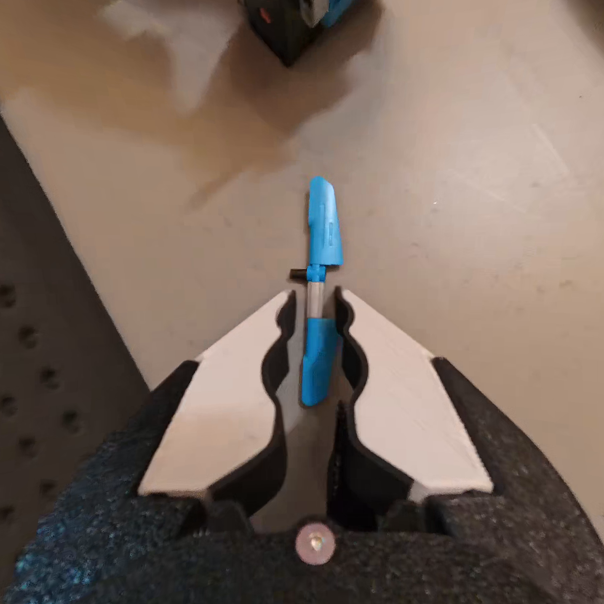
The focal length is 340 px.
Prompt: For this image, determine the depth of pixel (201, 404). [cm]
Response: About 8 centimetres.

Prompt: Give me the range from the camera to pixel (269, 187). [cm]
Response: About 17 centimetres.

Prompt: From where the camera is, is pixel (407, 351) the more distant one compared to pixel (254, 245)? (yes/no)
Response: No.

